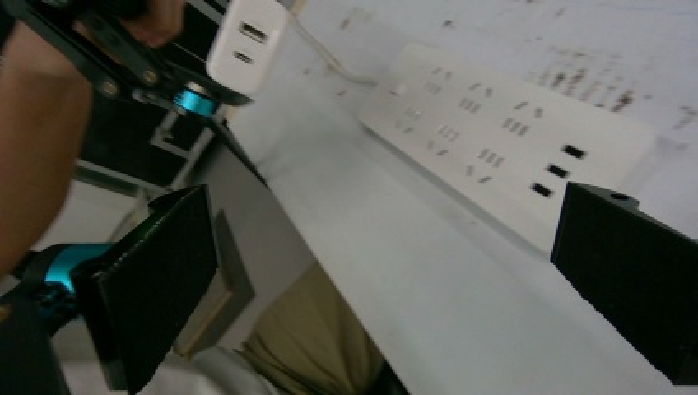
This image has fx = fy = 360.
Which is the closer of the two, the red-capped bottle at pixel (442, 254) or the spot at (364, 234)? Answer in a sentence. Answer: This image doesn't seem to have a red-capped bottle in it.
Where in the image can you see the charger? Answer: (244, 40)
Give the pixel coordinates of the strip. Answer: (502, 152)
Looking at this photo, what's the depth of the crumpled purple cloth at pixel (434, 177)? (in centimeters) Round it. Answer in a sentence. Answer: No crumpled purple cloth in view, so I can't say.
